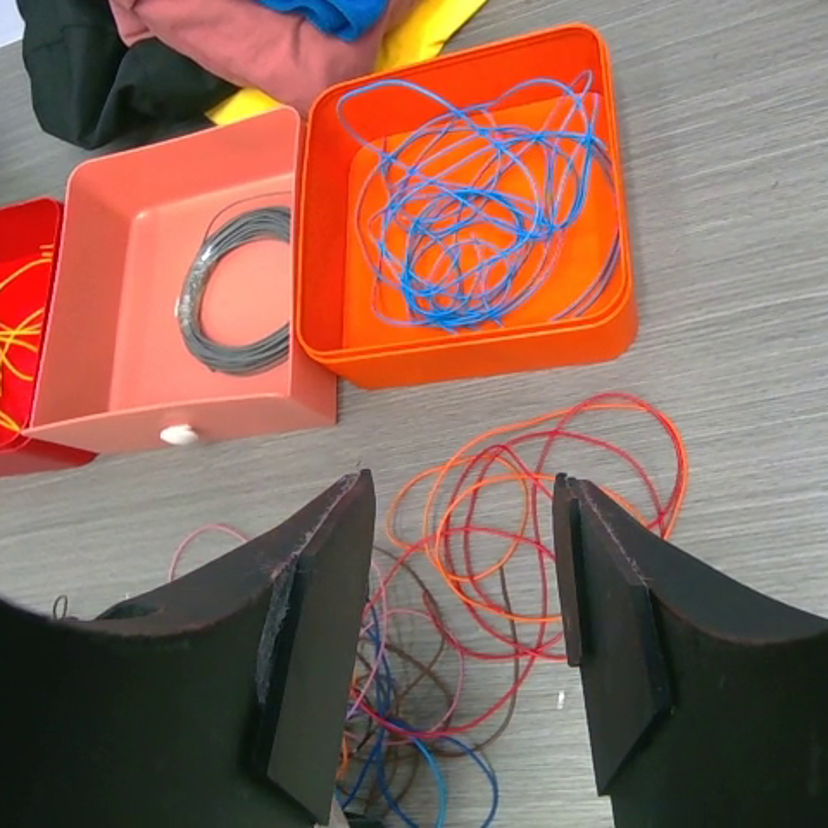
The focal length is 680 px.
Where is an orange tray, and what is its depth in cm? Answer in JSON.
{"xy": [373, 352], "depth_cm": 36.1}
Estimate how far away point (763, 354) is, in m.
0.356
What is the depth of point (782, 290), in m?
0.361
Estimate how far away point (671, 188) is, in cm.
39.5
